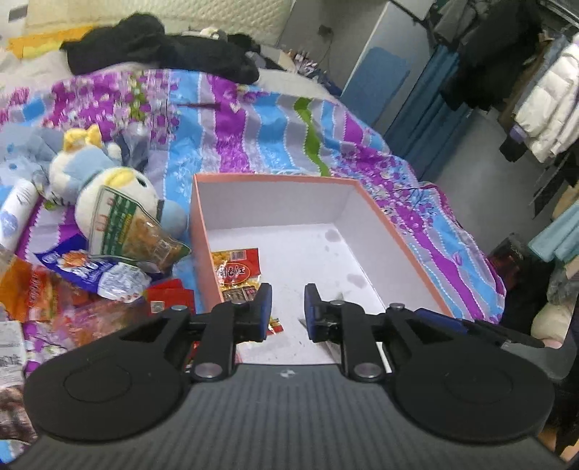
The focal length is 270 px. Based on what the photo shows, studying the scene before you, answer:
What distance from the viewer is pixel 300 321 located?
38.9cm

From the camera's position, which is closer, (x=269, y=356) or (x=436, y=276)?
(x=269, y=356)

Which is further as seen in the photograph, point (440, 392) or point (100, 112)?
point (100, 112)

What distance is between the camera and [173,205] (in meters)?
0.373

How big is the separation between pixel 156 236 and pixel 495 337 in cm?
37.3

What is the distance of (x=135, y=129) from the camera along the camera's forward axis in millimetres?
432

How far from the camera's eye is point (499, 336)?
0.160 meters

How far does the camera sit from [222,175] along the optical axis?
0.382 meters

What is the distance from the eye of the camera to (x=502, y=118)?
1.016 metres

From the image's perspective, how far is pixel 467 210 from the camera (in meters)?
1.930

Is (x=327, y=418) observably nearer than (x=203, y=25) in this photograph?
Yes

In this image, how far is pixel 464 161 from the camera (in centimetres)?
188.8

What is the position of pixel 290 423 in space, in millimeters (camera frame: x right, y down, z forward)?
(0, 39, 43)

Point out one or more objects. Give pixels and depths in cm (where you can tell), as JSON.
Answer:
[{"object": "orange box", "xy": [372, 213], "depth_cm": 47.6}, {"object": "white bottle", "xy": [14, 216]}, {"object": "plush toy", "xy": [108, 177], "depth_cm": 30.8}]

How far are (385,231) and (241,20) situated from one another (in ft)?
5.701

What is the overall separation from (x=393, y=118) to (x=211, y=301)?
242.4 cm

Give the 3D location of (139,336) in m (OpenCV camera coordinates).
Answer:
(-0.050, 0.036, 0.075)

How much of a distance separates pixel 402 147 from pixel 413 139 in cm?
15.2
